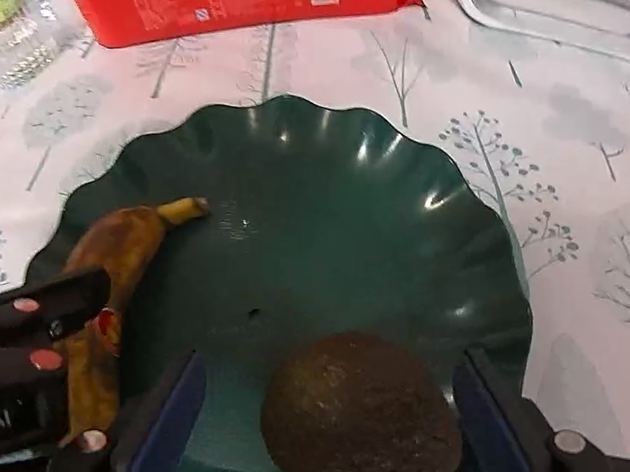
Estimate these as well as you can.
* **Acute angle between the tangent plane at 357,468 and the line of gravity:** 55 deg
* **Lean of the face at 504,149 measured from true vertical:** 90 deg
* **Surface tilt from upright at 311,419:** 63 deg
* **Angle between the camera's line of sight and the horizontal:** 59 deg
